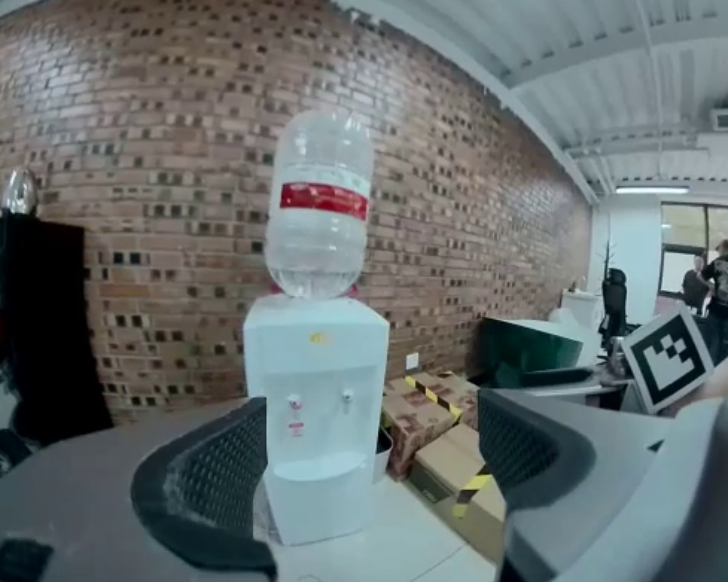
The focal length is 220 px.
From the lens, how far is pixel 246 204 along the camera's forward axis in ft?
2.595

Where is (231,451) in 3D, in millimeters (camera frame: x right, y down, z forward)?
(-46, 55, 61)

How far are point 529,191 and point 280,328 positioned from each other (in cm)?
234.6

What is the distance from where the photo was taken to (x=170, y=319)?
2.379 feet

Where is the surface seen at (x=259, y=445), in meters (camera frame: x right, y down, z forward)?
(-0.044, 0.065, 0.080)

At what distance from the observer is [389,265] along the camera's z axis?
3.702ft

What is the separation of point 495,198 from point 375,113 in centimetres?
107.2

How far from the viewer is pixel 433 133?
3.645 feet

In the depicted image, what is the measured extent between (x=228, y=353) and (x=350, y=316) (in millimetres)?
688

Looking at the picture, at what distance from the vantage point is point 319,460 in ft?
1.651

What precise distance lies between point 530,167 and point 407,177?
5.219 ft

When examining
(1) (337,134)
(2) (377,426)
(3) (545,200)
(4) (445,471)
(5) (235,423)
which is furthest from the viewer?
(3) (545,200)

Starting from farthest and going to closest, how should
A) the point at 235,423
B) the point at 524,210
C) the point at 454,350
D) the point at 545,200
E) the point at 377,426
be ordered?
1. the point at 545,200
2. the point at 524,210
3. the point at 454,350
4. the point at 377,426
5. the point at 235,423

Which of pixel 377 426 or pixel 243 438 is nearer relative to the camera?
pixel 243 438

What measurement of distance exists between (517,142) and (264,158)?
2064 mm

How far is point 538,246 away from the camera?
189.2cm

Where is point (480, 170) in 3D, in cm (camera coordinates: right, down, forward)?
(80.3, -84.6, 133.0)

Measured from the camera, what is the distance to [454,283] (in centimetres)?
137.3

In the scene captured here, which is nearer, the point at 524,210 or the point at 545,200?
the point at 524,210

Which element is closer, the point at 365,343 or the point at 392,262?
the point at 365,343

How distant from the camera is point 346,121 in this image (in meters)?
0.425

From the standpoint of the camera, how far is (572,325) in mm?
2016

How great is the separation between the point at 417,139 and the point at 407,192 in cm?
33.3
